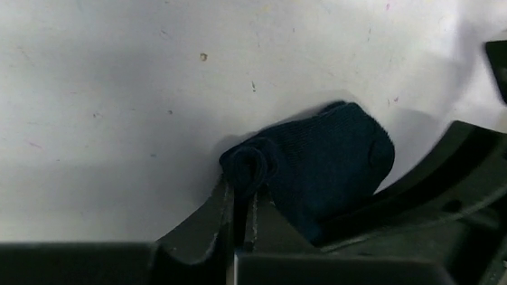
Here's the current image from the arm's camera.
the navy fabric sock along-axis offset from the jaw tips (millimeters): 18
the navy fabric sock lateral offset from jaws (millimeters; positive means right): +37
